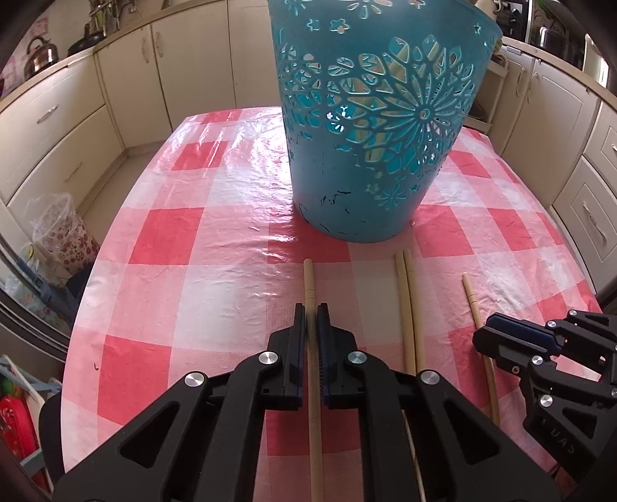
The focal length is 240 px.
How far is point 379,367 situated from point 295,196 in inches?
5.17

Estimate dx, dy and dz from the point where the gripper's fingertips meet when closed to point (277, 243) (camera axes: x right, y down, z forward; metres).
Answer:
(-0.019, -0.039, 0.030)

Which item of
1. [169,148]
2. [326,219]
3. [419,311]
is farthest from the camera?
[169,148]

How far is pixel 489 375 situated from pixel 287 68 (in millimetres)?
210

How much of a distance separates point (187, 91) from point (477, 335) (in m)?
1.25

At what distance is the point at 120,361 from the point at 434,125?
21.4 centimetres

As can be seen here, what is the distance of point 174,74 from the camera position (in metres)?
0.73

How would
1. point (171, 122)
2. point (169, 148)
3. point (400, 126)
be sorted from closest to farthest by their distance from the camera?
point (400, 126) < point (169, 148) < point (171, 122)

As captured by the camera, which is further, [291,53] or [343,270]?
[343,270]

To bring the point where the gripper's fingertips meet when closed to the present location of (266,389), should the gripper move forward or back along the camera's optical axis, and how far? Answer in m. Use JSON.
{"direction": "back", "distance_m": 0.061}

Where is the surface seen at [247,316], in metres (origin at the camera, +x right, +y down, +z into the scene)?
(-0.034, 0.037, 0.129)

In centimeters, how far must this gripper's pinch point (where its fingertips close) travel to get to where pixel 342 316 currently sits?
2.1

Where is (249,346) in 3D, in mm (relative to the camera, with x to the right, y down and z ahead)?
(-31, 51, 118)

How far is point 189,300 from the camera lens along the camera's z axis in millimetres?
131

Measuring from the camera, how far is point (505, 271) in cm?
14.9

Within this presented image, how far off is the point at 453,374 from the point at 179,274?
0.604 ft

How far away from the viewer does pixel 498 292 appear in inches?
5.43

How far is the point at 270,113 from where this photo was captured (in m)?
0.29

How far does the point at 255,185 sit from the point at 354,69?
0.14m

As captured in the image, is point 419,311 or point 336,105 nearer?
point 336,105

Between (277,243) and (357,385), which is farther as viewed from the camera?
(277,243)

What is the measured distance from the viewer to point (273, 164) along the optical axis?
0.22 metres

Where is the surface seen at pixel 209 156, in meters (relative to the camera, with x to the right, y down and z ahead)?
(-0.103, -0.100, 0.224)

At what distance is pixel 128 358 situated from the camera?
0.10 m

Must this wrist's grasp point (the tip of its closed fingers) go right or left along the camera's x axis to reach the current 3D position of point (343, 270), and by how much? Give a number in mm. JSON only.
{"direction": "right", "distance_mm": 24}

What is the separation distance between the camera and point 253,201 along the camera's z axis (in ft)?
0.61

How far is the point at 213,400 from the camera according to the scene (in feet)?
0.21
